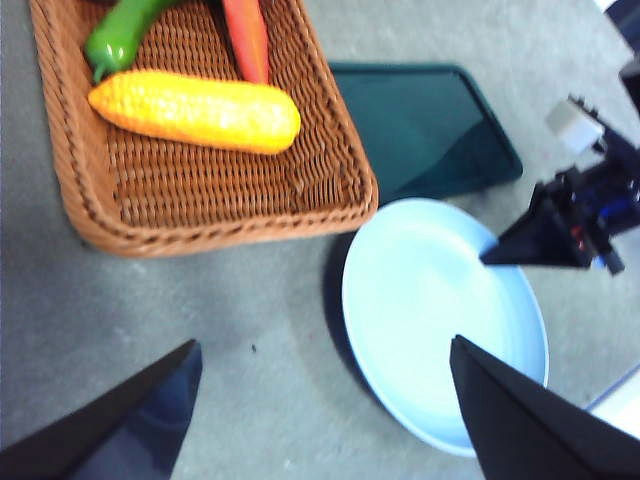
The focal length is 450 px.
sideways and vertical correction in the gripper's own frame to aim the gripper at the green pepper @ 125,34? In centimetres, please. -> 14cm left, then 9cm up
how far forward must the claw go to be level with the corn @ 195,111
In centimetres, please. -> 21cm
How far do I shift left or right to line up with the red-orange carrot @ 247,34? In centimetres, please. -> 7cm left
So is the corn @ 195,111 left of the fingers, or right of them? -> left
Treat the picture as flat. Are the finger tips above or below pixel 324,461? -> above
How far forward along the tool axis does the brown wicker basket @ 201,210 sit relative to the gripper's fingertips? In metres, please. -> 0.20m
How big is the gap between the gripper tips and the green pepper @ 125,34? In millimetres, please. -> 297mm
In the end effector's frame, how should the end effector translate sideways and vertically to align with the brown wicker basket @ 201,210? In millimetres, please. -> 89mm left, then 20mm down
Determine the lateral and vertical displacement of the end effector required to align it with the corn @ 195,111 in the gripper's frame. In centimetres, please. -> 9cm left, then 5cm up
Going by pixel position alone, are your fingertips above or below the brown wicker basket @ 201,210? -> below
